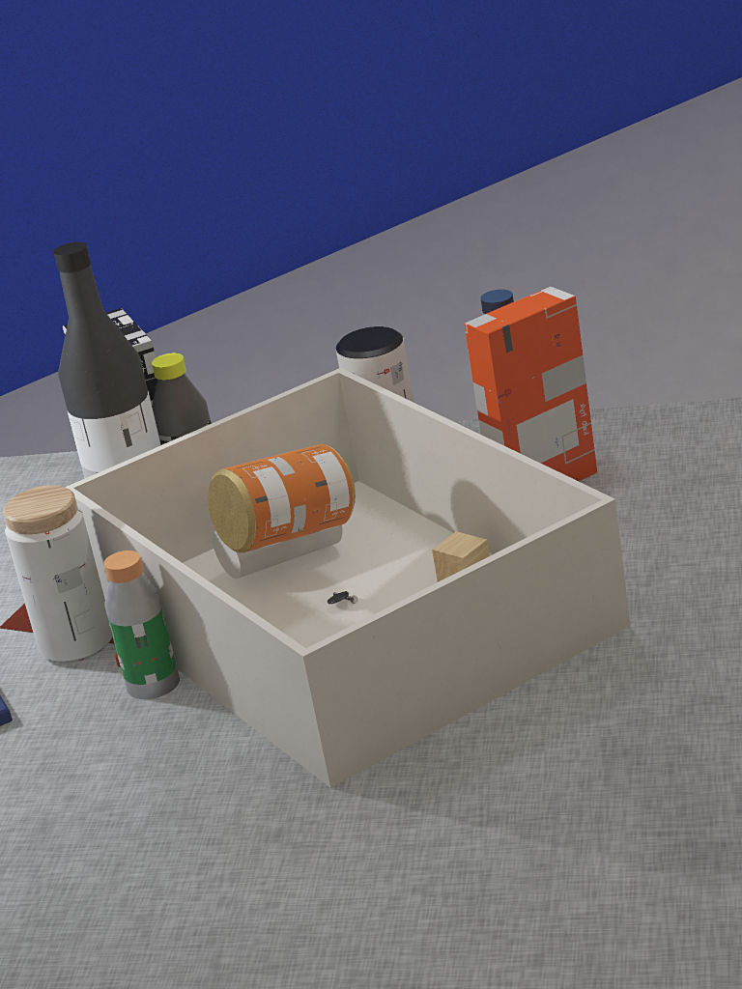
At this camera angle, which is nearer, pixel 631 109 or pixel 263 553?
pixel 263 553

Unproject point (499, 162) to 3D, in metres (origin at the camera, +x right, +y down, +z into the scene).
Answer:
(0.323, -0.832, 5.118)

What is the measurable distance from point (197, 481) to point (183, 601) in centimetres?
23.6

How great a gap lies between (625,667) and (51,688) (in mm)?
490

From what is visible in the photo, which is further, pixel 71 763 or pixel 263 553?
pixel 263 553

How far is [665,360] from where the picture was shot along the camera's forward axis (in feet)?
13.36

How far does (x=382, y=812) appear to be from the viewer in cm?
151.4

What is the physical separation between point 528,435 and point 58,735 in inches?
19.96

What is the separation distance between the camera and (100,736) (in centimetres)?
166.5

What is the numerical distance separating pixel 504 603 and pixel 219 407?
2674 millimetres

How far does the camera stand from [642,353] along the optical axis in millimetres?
4121

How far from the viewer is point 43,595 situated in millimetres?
1735

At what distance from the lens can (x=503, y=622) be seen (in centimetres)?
159.8

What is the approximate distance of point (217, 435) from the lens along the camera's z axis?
1869 mm

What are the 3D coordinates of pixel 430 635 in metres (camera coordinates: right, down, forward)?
(0.045, 0.107, 1.559)

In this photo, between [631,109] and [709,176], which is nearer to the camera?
[709,176]

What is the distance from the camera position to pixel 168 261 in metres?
4.61
